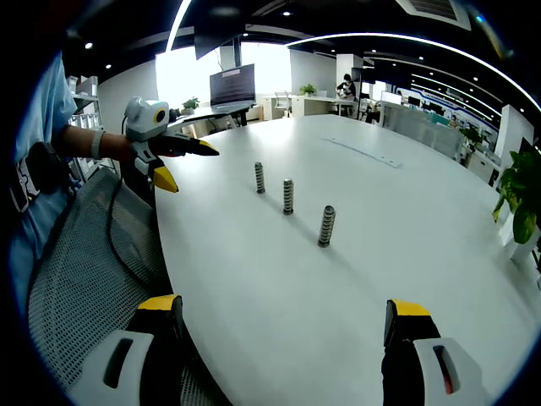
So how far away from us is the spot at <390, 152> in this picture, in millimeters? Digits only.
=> 521
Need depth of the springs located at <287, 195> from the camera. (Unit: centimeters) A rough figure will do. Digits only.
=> 26
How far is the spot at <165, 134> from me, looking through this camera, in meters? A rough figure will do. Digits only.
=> 0.23
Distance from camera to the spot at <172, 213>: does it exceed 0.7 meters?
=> no
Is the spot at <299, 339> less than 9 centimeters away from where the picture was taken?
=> no
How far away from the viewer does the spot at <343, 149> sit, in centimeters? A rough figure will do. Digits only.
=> 52
